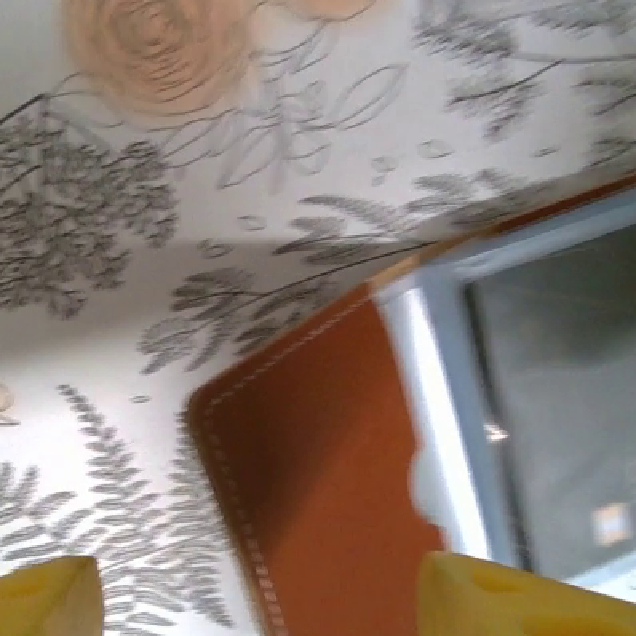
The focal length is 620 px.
[INFO] the dark credit card @ (579, 369) sideways correction: 7.8 cm to the right
[INFO] the dark credit card @ (579, 369) ahead of fingertips along the gripper's axis: 6.5 cm
[INFO] required vertical end effector shift to the dark credit card @ (579, 369), wrist frame: 0.3 cm up
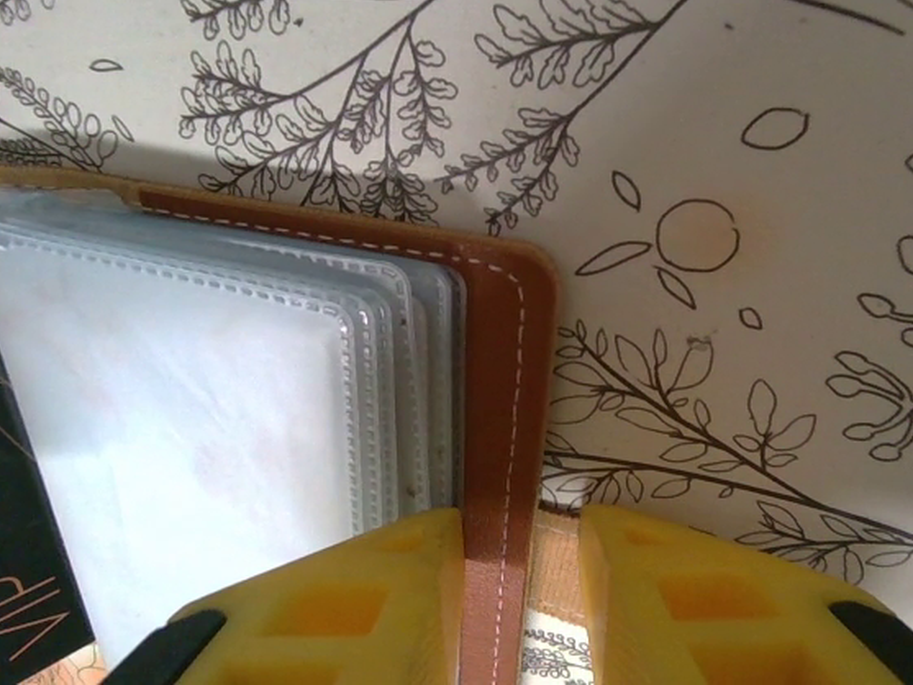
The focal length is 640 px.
[INFO] the dark card @ (18, 554) sideways correction: 8.6 cm to the left
[INFO] the dark card @ (18, 554) ahead of fingertips along the gripper's axis: 1.0 cm
[INFO] required vertical end effector shift to the dark card @ (18, 554), wrist frame: 1.5 cm down
